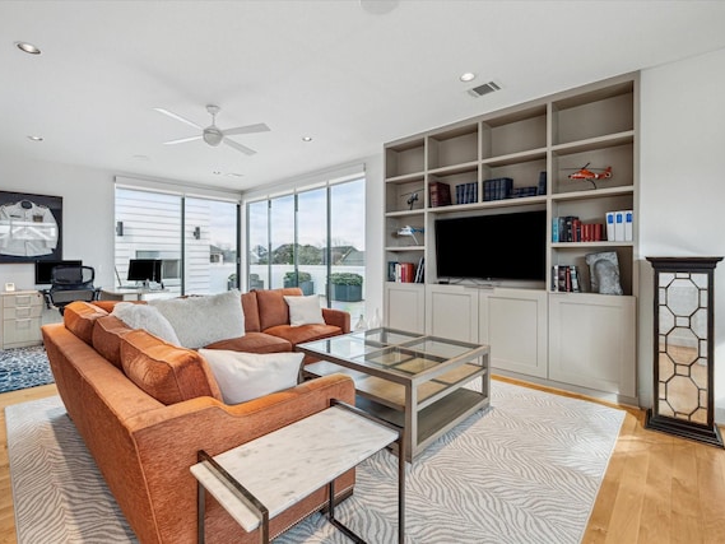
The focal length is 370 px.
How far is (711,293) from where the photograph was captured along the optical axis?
2464 mm

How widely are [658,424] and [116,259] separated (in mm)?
7035

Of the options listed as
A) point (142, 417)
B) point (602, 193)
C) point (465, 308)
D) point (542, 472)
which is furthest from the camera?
point (465, 308)

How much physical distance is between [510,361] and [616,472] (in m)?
1.58

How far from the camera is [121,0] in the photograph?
202 centimetres

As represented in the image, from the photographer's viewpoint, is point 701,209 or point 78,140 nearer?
point 701,209

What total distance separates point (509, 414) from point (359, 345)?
1237mm

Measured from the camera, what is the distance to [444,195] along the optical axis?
14.0 ft

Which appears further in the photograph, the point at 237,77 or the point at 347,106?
the point at 347,106

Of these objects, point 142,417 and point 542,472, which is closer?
point 142,417

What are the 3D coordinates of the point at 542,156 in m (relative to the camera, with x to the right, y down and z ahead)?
(1.73, -1.12, 3.61)

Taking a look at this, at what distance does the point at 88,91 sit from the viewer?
3.05m

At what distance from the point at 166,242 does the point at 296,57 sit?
16.4ft

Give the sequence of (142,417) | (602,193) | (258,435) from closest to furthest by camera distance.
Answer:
(142,417)
(258,435)
(602,193)

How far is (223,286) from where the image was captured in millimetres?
7435

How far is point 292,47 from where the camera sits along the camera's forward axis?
2.52 m

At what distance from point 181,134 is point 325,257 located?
274cm

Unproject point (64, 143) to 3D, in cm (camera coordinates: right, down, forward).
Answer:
(-369, -159, 439)

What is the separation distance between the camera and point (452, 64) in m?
2.78

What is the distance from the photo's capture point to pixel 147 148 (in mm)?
4616

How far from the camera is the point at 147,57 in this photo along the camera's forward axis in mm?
2584

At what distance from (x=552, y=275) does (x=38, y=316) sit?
627 centimetres

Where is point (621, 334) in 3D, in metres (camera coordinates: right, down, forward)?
(2.08, 0.50, 3.02)
